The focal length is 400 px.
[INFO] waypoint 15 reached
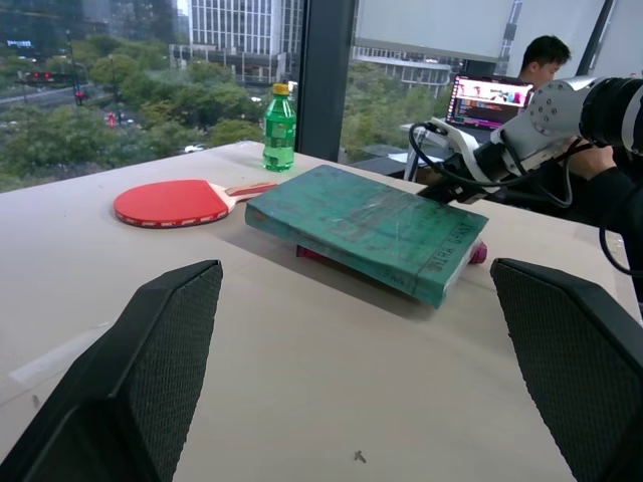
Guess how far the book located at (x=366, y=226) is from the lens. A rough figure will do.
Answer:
Approximately 403 mm
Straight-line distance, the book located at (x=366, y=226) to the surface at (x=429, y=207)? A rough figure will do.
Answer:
Approximately 94 mm
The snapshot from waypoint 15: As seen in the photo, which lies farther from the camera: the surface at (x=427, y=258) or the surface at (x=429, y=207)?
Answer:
The surface at (x=429, y=207)
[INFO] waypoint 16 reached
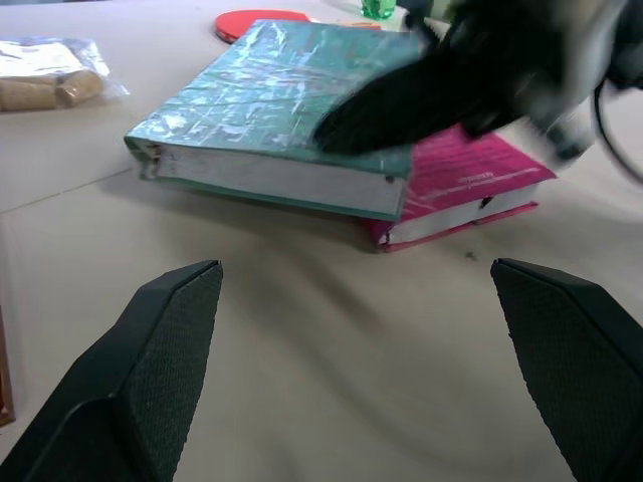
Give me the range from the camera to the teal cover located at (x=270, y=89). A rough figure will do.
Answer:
Approximately 255 mm
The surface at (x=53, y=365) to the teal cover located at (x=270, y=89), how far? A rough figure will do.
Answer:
Approximately 194 mm
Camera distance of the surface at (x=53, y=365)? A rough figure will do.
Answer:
Approximately 149 mm
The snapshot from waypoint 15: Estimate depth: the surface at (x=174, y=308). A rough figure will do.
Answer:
Approximately 73 mm
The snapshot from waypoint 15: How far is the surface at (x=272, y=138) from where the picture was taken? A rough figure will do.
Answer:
Approximately 687 mm
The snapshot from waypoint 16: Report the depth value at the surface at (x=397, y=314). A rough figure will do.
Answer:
Approximately 192 mm
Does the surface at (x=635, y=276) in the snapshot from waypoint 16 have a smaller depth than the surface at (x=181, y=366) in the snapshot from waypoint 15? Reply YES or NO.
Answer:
NO
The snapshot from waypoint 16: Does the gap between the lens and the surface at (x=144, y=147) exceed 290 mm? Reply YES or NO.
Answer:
NO
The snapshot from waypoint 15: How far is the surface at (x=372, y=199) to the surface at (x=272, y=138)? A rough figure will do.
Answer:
Approximately 302 mm
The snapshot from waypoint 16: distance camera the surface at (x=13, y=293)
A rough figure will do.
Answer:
Approximately 169 mm
